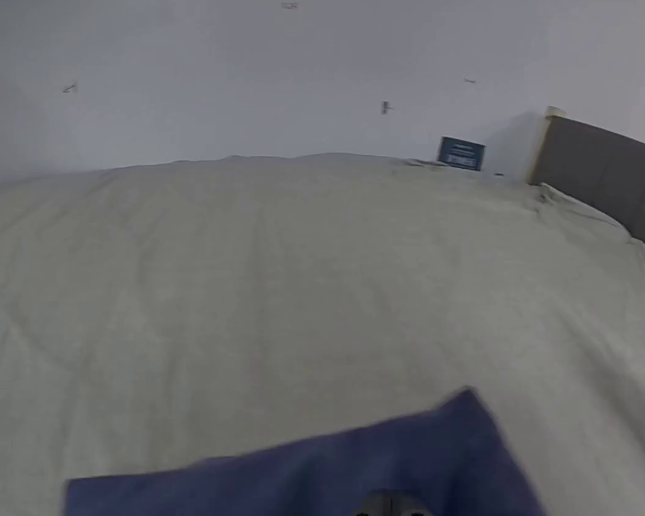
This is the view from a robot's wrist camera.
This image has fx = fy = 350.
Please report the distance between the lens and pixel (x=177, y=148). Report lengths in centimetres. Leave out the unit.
99.6

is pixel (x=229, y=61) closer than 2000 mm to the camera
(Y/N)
Y

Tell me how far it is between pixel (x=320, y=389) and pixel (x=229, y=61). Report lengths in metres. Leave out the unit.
1.000

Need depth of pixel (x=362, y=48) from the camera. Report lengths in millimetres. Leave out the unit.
961

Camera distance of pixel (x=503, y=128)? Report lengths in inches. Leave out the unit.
44.6

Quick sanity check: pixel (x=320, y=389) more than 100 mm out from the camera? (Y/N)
Y

